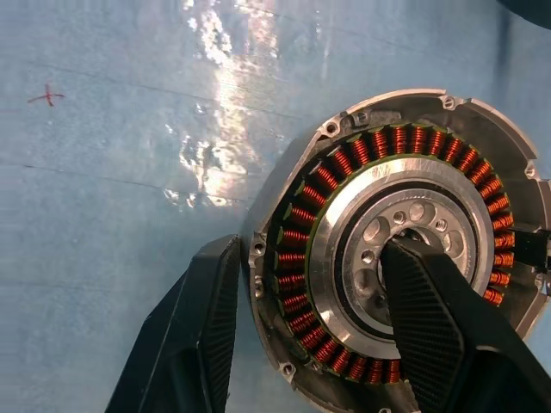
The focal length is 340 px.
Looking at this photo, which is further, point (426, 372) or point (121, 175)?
point (121, 175)

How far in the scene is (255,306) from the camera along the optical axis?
9.7 centimetres

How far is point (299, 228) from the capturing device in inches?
3.85

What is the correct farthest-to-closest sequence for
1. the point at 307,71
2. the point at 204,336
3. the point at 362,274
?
1. the point at 307,71
2. the point at 362,274
3. the point at 204,336

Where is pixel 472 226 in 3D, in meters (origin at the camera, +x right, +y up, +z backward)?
(0.062, -0.006, -0.104)

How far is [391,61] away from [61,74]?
11.7 centimetres

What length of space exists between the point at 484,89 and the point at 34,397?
7.92 inches

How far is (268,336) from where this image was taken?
10.0 cm

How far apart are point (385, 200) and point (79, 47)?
10.8 cm

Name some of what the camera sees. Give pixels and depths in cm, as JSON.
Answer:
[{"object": "motor housing", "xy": [345, 163], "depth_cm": 9.6}]

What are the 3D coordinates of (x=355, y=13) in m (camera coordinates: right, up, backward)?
(0.032, 0.073, -0.127)

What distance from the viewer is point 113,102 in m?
0.111

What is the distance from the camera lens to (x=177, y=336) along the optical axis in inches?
2.44

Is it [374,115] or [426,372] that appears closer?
[426,372]

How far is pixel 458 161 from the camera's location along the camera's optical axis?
0.100m

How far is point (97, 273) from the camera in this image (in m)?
0.113

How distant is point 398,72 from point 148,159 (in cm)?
9.9

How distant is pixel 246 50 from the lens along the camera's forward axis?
0.391ft
